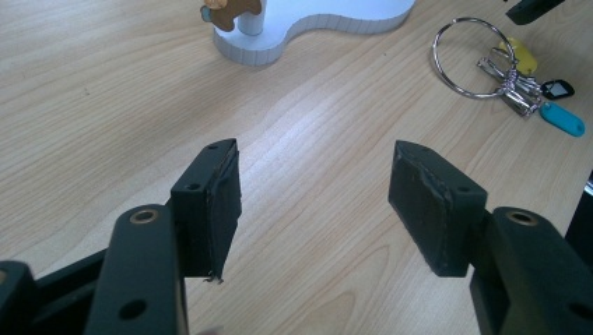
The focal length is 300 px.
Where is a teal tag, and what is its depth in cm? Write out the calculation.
Location: (557, 115)
Edge pixels: (542, 107), (583, 130)
Apparent size = √((583 - 542)² + (130 - 107)²) = 47 px
True size ≈ 4.7 cm
Depth = focal length × true size / apparent size = 300 × 4.7 / 47 = 30.0 cm
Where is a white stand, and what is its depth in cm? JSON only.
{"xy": [371, 17], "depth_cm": 28.0}
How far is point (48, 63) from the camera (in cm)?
20.1
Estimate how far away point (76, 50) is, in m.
0.210
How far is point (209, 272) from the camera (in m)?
0.081
